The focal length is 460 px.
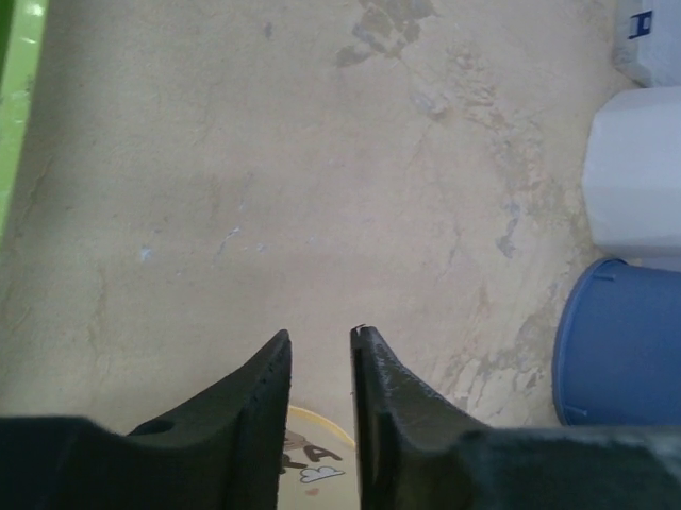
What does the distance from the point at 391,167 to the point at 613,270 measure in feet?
1.207

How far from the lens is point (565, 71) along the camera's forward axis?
500 mm

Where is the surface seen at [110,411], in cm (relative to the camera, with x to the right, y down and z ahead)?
(-12.6, 8.6, 25.1)

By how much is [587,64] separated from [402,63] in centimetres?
30.4

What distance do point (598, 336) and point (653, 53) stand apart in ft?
1.149

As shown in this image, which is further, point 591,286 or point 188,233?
point 591,286

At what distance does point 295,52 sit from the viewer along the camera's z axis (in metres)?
0.301

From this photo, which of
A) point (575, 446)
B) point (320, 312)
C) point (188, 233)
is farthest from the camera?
point (320, 312)

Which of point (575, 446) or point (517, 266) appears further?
point (517, 266)

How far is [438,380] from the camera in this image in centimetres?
41.3

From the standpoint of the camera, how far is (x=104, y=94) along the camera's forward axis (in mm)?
238

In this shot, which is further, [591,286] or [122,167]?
[591,286]

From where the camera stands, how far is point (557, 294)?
0.527m

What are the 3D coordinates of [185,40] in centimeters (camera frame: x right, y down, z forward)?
(-8.7, -12.1, 25.9)

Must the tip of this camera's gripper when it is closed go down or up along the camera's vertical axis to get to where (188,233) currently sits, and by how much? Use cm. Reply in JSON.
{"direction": "up", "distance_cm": 3.9}

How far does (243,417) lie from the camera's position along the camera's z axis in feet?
0.257

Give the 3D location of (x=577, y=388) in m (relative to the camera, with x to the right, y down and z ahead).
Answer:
(0.277, 0.156, 0.523)

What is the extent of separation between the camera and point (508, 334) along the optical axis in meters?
0.473

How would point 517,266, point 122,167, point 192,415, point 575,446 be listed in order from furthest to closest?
point 517,266 → point 122,167 → point 192,415 → point 575,446

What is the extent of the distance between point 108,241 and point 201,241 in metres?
0.050

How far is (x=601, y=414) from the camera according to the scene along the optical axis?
51.1 centimetres

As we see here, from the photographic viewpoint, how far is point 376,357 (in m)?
0.111

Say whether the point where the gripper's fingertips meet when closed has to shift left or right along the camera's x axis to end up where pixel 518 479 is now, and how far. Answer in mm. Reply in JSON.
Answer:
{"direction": "right", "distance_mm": 16}

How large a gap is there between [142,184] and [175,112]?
4.5 cm

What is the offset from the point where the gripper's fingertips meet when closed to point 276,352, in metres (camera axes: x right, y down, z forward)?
(-0.013, -0.001, -0.029)

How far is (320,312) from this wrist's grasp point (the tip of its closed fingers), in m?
0.181

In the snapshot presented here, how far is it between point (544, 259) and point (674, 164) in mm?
166
